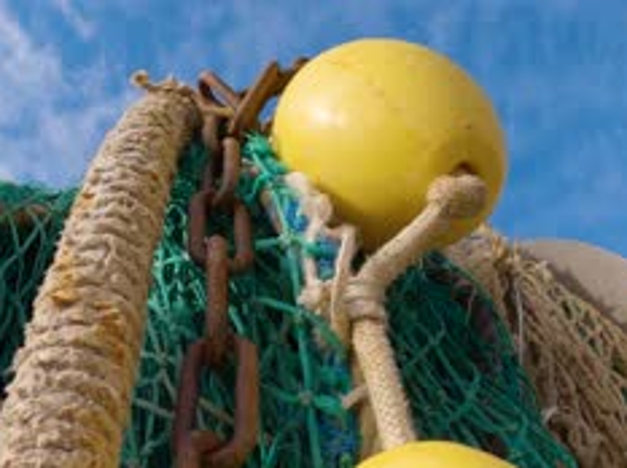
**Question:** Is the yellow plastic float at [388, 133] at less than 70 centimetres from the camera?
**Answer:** no

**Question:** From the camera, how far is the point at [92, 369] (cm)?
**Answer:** The range from the camera to the point at [92, 369] is 124.1 centimetres.

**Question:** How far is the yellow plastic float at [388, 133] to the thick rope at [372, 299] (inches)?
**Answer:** Measured point to point, the yellow plastic float at [388, 133] and the thick rope at [372, 299] are 7.1 inches apart.

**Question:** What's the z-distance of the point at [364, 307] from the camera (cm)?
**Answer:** The distance between the lens and the point at [364, 307] is 140.8 centimetres.

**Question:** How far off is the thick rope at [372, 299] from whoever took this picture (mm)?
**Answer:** Along the camera's viewing axis, the thick rope at [372, 299] is 1413 millimetres out.

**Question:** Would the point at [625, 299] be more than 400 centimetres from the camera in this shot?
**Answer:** no

